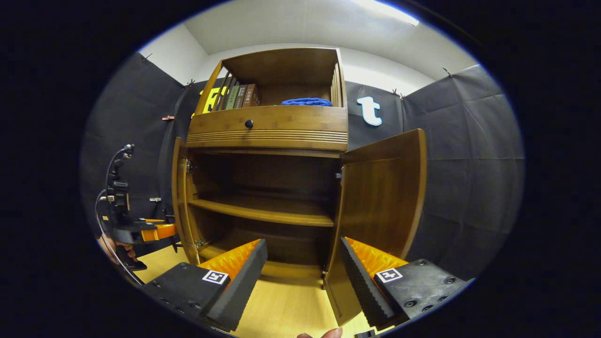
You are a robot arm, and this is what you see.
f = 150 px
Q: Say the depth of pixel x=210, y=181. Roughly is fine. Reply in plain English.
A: The distance from the camera to pixel x=210, y=181 is 16 cm.
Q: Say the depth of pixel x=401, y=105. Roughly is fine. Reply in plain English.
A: The distance from the camera to pixel x=401, y=105 is 28 cm.
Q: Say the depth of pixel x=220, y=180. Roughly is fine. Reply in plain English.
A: The distance from the camera to pixel x=220, y=180 is 19 cm.
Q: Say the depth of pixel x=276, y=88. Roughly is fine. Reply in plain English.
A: The distance from the camera to pixel x=276, y=88 is 22 cm.
